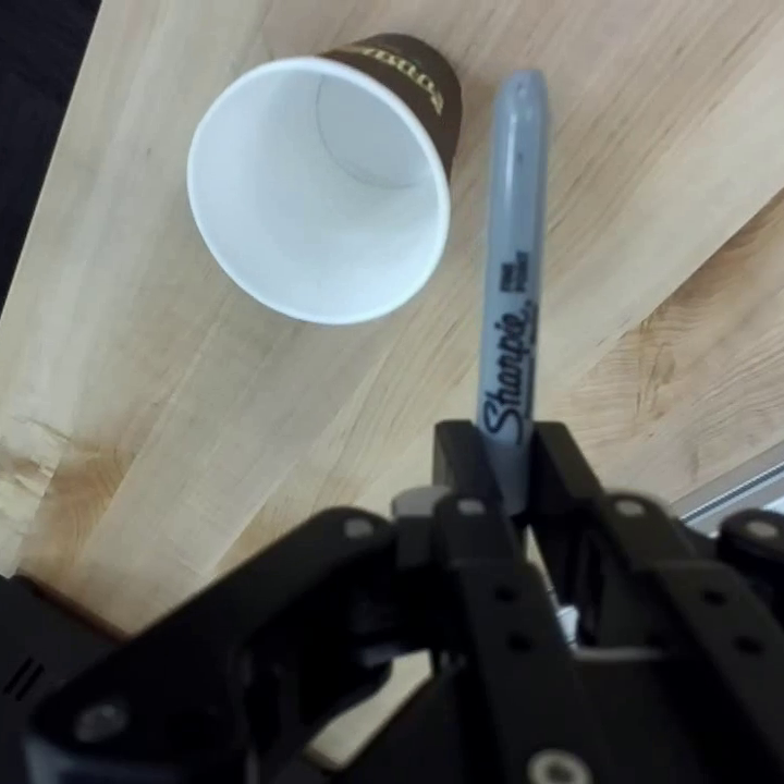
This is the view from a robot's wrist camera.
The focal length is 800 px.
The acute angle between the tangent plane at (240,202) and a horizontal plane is 76 deg.
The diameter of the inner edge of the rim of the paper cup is 3.2 in.
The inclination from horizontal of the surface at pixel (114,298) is 0 deg.
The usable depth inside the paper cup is 4.0 in.
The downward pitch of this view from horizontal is 52 deg.
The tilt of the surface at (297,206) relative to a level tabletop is 88 deg.
